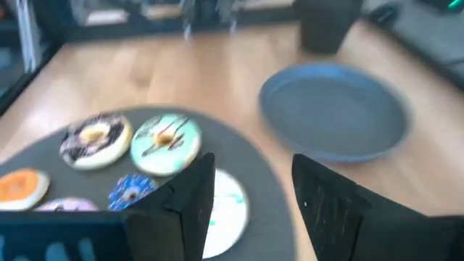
If the grey plate at column 334, row 114 swapped spots with whatever lies at the centre of the frame, would the centre item head right or left? Format: JSON
Answer: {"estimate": "right"}
If you read the photo like a line of English text, does the white donut at column 96, row 143 come before or after the middle? Format: JSON
Answer: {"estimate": "before"}
